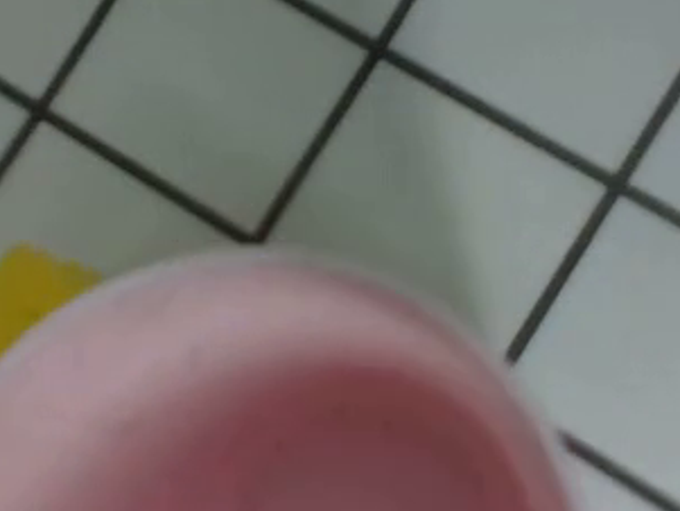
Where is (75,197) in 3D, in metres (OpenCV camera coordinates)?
(-0.056, -0.012, 0.290)

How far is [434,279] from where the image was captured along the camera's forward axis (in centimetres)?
27.1

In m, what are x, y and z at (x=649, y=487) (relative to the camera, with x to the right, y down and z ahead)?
(0.059, 0.044, 0.260)

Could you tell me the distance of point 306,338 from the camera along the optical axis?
0.263m

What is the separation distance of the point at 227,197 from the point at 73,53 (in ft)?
0.155

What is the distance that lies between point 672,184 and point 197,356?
98 mm

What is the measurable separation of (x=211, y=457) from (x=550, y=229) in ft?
0.264

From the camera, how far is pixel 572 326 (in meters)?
0.267

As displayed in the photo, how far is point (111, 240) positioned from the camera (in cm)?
28.7

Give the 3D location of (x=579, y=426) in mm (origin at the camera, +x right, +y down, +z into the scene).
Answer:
(46, 33, 264)

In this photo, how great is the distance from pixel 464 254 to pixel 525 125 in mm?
29

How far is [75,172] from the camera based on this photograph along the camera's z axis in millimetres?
290

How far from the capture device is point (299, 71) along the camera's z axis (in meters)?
0.284

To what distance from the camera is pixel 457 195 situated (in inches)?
10.79

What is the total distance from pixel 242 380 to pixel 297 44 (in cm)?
7.3

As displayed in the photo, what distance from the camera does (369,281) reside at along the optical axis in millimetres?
265

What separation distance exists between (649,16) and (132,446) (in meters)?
0.131

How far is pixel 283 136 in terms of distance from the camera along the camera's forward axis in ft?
0.931
